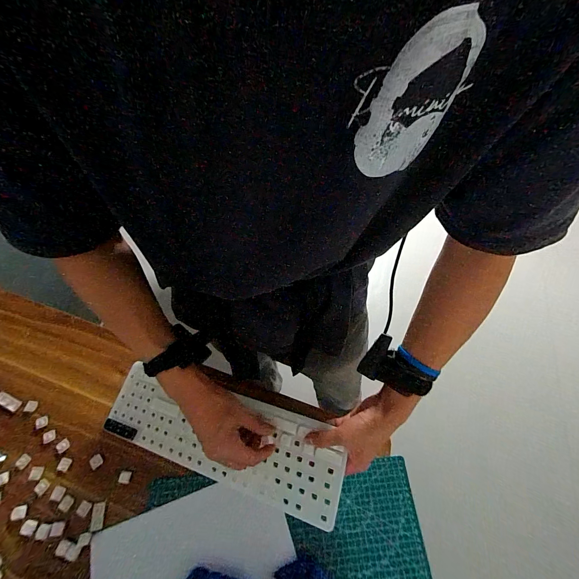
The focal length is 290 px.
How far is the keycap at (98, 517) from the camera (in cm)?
47.3
